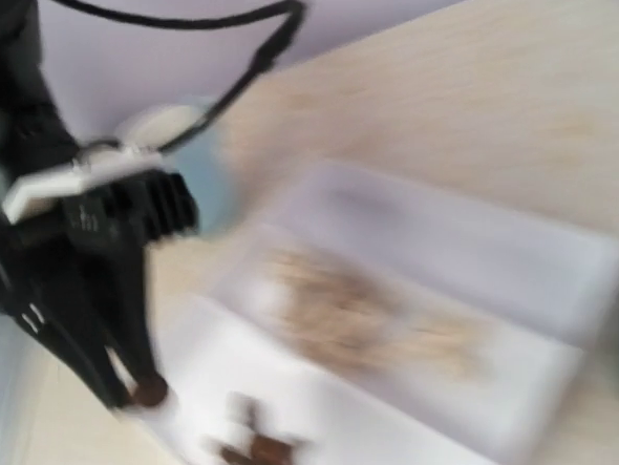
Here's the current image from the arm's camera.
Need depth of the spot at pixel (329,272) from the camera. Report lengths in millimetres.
Roughly 417 mm.

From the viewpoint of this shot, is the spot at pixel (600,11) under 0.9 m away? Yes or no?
yes

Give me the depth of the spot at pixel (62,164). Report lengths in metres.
Roughly 0.240 m from the viewpoint.

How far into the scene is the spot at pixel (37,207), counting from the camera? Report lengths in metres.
0.225 m from the camera.

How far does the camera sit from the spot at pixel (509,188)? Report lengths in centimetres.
Around 42.3 cm.

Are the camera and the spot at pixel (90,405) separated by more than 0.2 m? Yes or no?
yes

